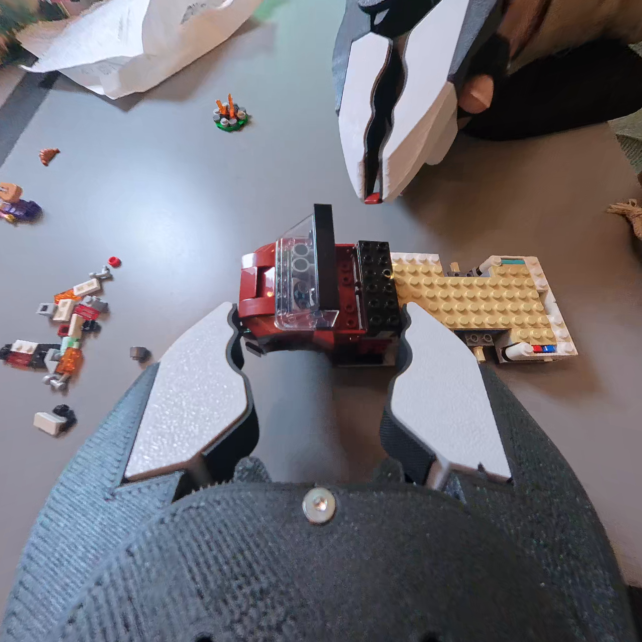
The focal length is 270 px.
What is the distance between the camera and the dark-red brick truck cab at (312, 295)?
About 10.6 centimetres

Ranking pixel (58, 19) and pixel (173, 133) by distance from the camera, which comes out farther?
Pixel (58, 19)

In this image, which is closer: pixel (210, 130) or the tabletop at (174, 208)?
The tabletop at (174, 208)

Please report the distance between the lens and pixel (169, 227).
About 22.1 centimetres

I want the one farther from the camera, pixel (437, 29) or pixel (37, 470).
Pixel (37, 470)

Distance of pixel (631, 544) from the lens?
About 13.0 centimetres

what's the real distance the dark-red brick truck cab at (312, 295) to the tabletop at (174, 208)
About 19.3 centimetres

